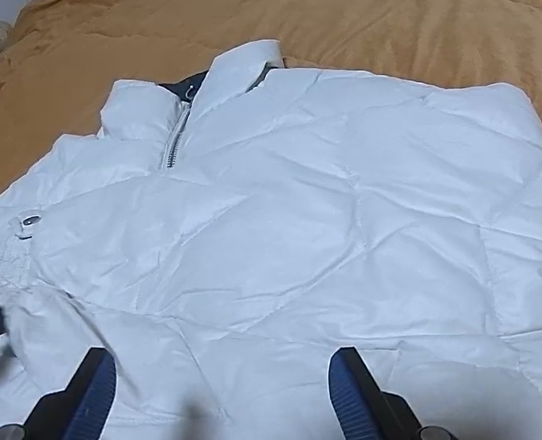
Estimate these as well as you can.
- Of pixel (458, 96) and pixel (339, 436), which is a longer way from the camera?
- Pixel (458, 96), by depth.
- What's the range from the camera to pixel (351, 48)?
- It's about 44.8 centimetres away.
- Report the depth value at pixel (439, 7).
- Close to 47.2 centimetres.
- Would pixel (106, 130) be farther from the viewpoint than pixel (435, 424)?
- Yes
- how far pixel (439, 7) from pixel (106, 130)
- Looks like 44.8 centimetres.
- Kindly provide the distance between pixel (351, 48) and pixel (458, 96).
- Best guess: 19.6 centimetres.
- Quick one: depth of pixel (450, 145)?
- Looks like 26.0 centimetres.
